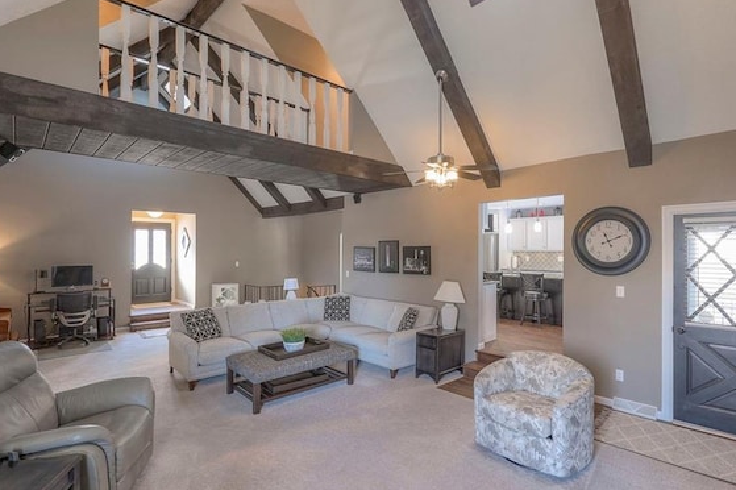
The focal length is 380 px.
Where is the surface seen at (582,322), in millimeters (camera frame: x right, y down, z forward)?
(2513, 899, 4288)

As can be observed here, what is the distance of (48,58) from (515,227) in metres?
8.54

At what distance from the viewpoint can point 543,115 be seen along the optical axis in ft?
13.6

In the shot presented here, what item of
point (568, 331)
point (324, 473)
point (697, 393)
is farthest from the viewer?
point (568, 331)

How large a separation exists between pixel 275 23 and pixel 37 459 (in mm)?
6623

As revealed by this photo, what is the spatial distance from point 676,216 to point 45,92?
5872 mm

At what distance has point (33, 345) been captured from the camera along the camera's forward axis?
6.98 m

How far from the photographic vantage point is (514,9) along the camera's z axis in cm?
345

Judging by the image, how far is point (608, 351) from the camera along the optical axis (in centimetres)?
408

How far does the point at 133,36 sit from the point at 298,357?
6560 millimetres

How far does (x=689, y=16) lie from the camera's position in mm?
2852

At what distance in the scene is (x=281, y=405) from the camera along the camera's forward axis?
4.21 meters

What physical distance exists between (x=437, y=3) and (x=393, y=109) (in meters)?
1.65

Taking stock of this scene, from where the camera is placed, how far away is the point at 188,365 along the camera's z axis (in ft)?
15.3

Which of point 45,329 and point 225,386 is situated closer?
point 225,386

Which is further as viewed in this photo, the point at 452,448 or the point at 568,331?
the point at 568,331

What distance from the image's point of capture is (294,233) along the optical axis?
11177 mm

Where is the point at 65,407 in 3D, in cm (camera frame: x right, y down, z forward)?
(-224, 121, 295)

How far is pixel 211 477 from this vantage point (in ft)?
9.42

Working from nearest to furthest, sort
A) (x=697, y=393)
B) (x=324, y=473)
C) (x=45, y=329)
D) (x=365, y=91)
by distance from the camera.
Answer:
(x=324, y=473)
(x=697, y=393)
(x=365, y=91)
(x=45, y=329)

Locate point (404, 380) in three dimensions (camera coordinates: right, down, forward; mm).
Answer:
(500, 1782, 4981)

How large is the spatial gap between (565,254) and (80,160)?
8964 mm

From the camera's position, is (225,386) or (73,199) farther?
(73,199)
